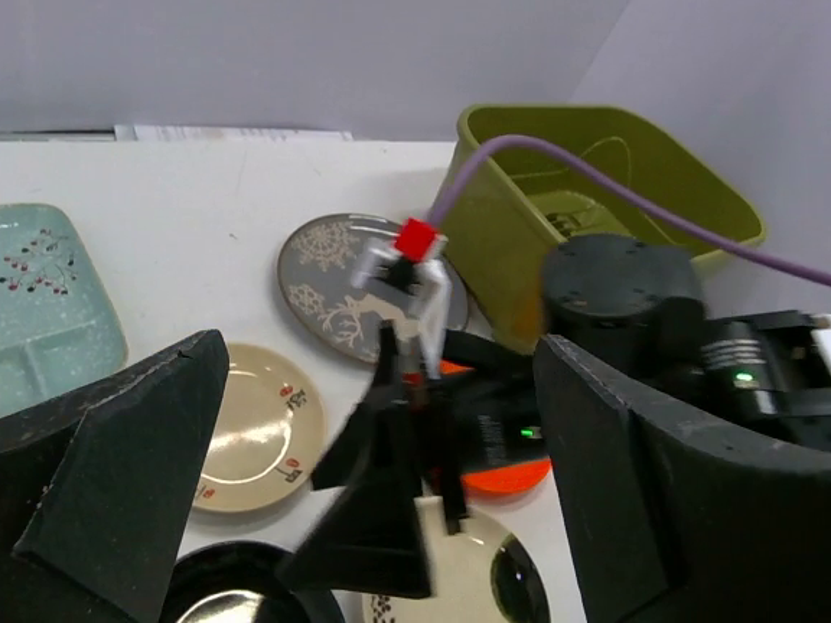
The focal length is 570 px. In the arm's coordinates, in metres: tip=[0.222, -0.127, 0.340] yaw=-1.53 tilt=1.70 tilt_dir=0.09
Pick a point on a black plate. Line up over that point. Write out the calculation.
Black plate: pixel (224, 576)
Going straight down, the gripper lands: below the picture
Offset right in the picture: about -0.007 m
Offset up in the picture: about 0.047 m
Picture right, in the arm's axes = (cos(yaw), sin(yaw)) = (cos(-1.53), sin(-1.53)) = (0.041, -0.999)
Picture up, in the arm's axes = (-sin(yaw), cos(yaw)) = (0.999, 0.041)
Move = offset right * picture right + offset up * picture up = -0.007 * (0.041, -0.999) + 0.047 * (0.999, 0.041) = (0.047, 0.009) m
New position = tip + move = (0.222, -0.127) + (0.047, 0.009) = (0.269, -0.118) m
Length of the move = sqrt(0.047^2 + 0.009^2) = 0.048 m
Lined up to begin with (within 0.02 m)? 0.048 >= 0.02, so no
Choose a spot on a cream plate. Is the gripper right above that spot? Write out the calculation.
Cream plate: pixel (269, 436)
Going straight down, the gripper lands: below the picture
Offset right in the picture: about 0.006 m
Offset up in the picture: about 0.161 m
Picture right, in the arm's axes = (cos(yaw), sin(yaw)) = (cos(-1.53), sin(-1.53)) = (0.041, -0.999)
Picture up, in the arm's axes = (-sin(yaw), cos(yaw)) = (0.999, 0.041)
Move = offset right * picture right + offset up * picture up = 0.006 * (0.041, -0.999) + 0.161 * (0.999, 0.041) = (0.161, 0.001) m
New position = tip + move = (0.222, -0.127) + (0.161, 0.001) = (0.383, -0.126) m
Length of the move = sqrt(0.161^2 + 0.001^2) = 0.161 m
Lined up (within 0.02 m)? 0.161 >= 0.02, so no
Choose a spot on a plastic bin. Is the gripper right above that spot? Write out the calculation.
Plastic bin: pixel (525, 204)
Going straight down, the gripper lands: below the picture
Offset right in the picture: about 0.181 m
Offset up in the picture: about 0.344 m
Picture right, in the arm's axes = (cos(yaw), sin(yaw)) = (cos(-1.53), sin(-1.53)) = (0.041, -0.999)
Picture up, in the arm's axes = (-sin(yaw), cos(yaw)) = (0.999, 0.041)
Move = offset right * picture right + offset up * picture up = 0.181 * (0.041, -0.999) + 0.344 * (0.999, 0.041) = (0.351, -0.167) m
New position = tip + move = (0.222, -0.127) + (0.351, -0.167) = (0.573, -0.294) m
Length of the move = sqrt(0.351^2 + (-0.167)^2) = 0.389 m
Lined up (within 0.02 m)? 0.389 >= 0.02, so no
